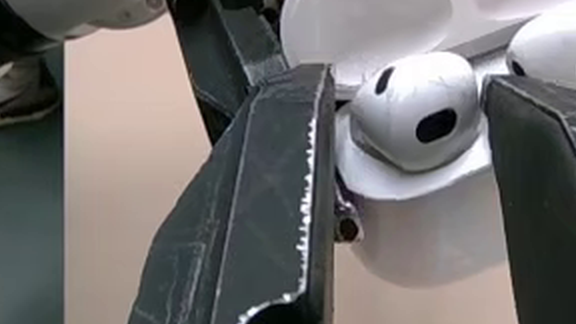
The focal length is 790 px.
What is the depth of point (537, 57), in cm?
11.4
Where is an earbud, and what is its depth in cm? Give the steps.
Location: (415, 113)
Opposite edges: (350, 118), (478, 108)
Size in the image = √((478 - 350)² + (118 - 108)²) = 128 px
True size ≈ 1.8 cm
Depth = focal length × true size / size in the image = 790 × 1.8 / 128 = 11.1 cm
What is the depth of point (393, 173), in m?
0.111
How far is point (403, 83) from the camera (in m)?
0.108
